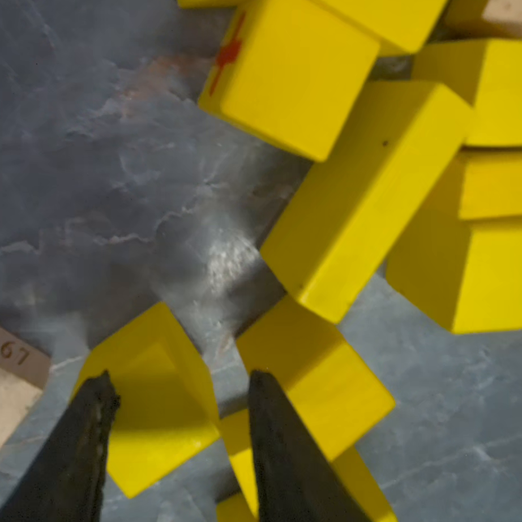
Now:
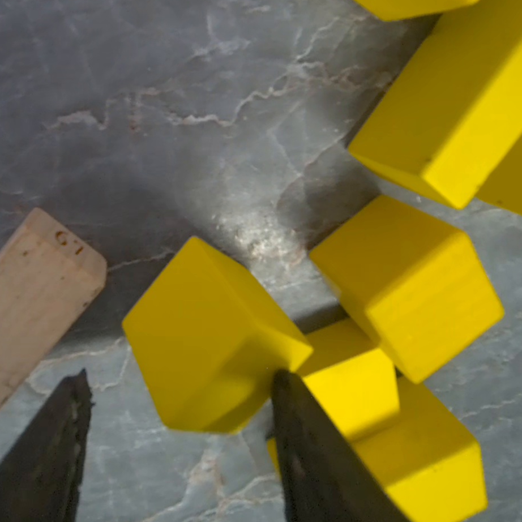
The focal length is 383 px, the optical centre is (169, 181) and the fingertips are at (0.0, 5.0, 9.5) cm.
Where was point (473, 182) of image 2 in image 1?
[344, 301]
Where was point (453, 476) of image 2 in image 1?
out of view
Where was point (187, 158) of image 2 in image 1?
[115, 271]
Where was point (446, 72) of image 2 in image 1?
[323, 201]
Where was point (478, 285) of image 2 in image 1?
[367, 382]
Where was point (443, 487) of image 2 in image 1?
out of view
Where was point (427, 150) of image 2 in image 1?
[301, 278]
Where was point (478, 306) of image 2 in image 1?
[372, 398]
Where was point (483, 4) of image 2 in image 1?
[336, 156]
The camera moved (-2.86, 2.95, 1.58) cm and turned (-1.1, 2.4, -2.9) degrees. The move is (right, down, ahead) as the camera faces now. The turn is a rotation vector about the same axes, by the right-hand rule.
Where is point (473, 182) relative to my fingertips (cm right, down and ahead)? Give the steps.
Match in image 1: (344, 301)
Lens distortion: small
Corrected for the turn = (344, 301) rotated by (1.1, -2.4, 2.9) degrees = (318, 299)
Parallax in x = 318 - 473 = -155 px
Pixels from centre = 318 - 169 = 149 px
Depth = (focal length * move right - pixels from centre * move ahead) / parallax = (383 * (-2.86) - 149 * 1.58) / (-155) = (-1095.38 - 235.42) / (-155) = -1330.8 / (-155) = 8.6 cm
Right of the camera = (x - centre x) * depth / focal length = (473 - 169) * 8.6 / 383 = 6.8 cm
Down from the camera = (y - centre y) * depth / focal length = (182 - 181) * 8.6 / 383 = 0.0 cm
Offset = (right, down, depth) - fingertips = (6.8, 0.0, 8.6) - (0.0, 5.0, 9.5) = (6.8, -5.0, -0.9) cm
Between the fingers? no
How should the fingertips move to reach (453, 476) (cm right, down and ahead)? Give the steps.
Match in image 1: out of view, so can't triangulate
Depth by eye ~ 11.2 cm
Right of the camera ~ 8.3 cm
Down from the camera ~ 8.1 cm
Offset = (right, down, depth) - fingertips = (8.3, 8.1, 11.2) - (0.0, 5.0, 9.5) = (8.3, 3.1, 1.7) cm
Between the fingers? no
